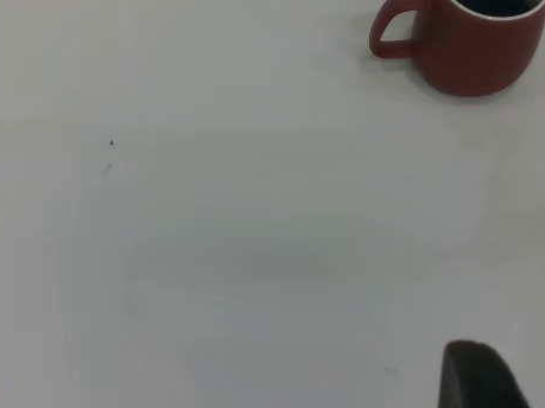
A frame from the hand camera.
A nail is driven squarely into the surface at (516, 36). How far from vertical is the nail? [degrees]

85 deg.

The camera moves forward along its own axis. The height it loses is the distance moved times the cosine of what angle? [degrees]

28 deg.

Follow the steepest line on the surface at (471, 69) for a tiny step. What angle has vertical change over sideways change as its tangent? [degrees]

88 deg.

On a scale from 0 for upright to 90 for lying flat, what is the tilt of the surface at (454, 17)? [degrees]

6 deg.

